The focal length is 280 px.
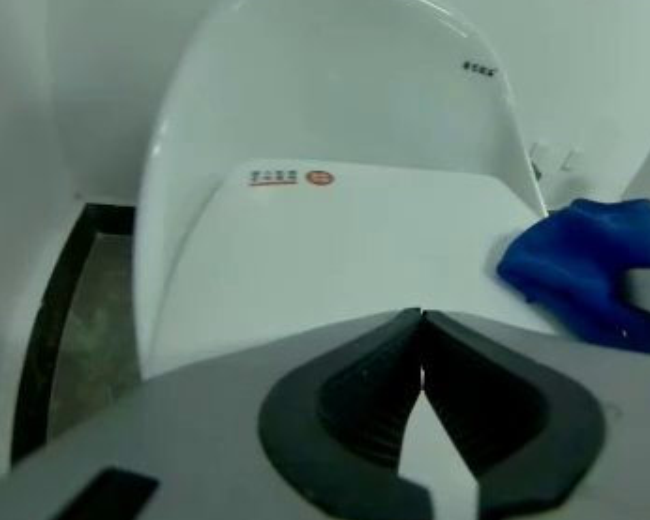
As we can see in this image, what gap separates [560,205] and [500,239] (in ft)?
3.865

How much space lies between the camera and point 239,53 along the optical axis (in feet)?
0.616

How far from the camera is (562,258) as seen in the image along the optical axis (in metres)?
0.146

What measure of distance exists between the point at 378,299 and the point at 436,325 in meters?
0.079

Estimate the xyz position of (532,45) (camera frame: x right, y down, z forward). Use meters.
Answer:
(0.478, -0.501, 0.419)

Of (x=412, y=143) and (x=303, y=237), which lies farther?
(x=412, y=143)

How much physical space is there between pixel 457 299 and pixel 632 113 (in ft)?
4.422

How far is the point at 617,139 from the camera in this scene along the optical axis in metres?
0.706

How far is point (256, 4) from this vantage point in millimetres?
171

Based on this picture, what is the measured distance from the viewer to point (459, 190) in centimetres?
26.0

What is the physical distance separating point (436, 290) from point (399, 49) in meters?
0.230

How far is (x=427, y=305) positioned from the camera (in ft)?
0.587

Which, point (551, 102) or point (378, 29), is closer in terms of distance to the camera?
point (378, 29)

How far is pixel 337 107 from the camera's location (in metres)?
0.238

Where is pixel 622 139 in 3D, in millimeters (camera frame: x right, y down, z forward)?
(1285, -449, 713)

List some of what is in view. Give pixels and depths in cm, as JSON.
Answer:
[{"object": "cloth", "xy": [588, 265], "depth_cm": 13.4}, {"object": "lid", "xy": [354, 246], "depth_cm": 19.6}]

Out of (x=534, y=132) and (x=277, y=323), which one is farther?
(x=534, y=132)

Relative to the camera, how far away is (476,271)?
201mm
